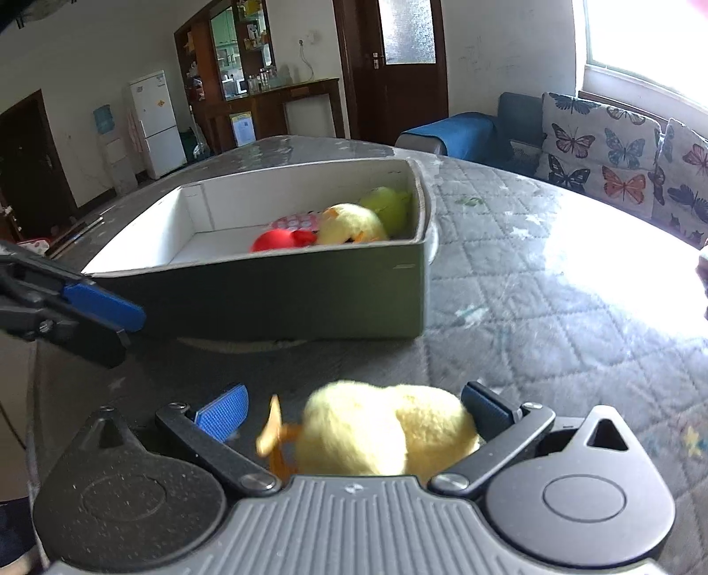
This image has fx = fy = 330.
If you measured from the camera, would pixel x=415, y=276 or pixel x=373, y=47 be closer?
Pixel x=415, y=276
Is the camera closer to pixel x=572, y=137 than to pixel x=371, y=53? Answer yes or no.
Yes
Give me the direct distance from pixel x=371, y=53 to pixel x=415, y=276.
About 105.7 inches
Between pixel x=373, y=47 and pixel x=557, y=321, how far is it?
About 105.6 inches
Depth to pixel x=557, y=321, please.
About 8.5 inches
Depth estimate for pixel x=584, y=370, please.
About 7.1 inches
What's the straight distance from pixel x=572, y=137 over to pixel x=584, y=370?
About 59.9 inches
